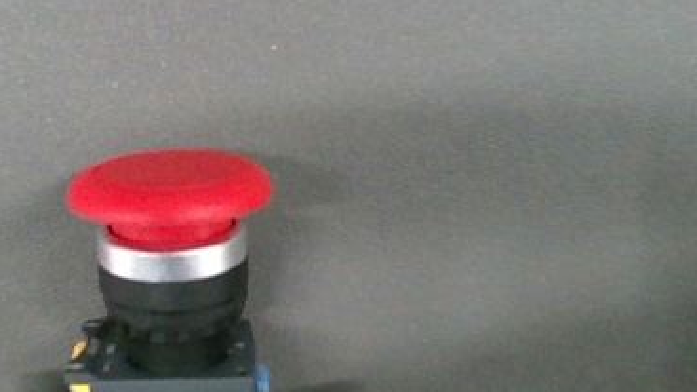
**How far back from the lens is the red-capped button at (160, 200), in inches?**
approximately 5.2 in

